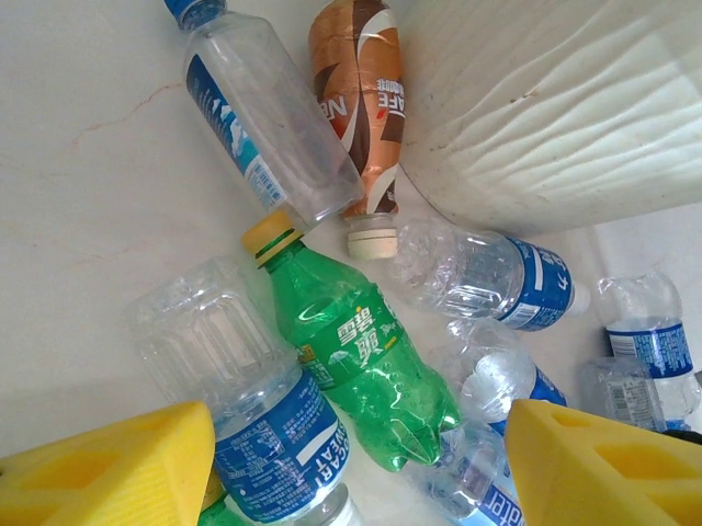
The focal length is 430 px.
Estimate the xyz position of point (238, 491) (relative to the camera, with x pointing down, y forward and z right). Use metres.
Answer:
(0.105, 0.197, -0.052)

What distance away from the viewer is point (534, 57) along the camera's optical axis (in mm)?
209

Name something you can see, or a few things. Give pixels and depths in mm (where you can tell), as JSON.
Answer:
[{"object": "clear blue-labelled bottle", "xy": [246, 407]}, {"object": "bin", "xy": [548, 99], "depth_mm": 215}]

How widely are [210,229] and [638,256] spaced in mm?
437

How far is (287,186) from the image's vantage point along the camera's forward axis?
23.3 cm

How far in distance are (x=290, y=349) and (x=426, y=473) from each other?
0.129 metres

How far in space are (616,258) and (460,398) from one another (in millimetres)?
276

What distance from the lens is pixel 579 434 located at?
7.3cm

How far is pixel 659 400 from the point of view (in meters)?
0.342

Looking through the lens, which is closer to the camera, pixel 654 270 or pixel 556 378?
pixel 556 378

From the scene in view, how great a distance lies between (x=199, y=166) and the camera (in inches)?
10.31

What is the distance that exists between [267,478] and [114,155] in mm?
191

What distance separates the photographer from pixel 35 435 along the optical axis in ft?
0.664

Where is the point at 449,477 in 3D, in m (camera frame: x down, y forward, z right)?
(0.126, 0.251, 0.057)

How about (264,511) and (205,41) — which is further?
(205,41)

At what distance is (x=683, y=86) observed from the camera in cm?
17.2

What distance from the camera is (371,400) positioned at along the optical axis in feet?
0.760

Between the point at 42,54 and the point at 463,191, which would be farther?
the point at 463,191
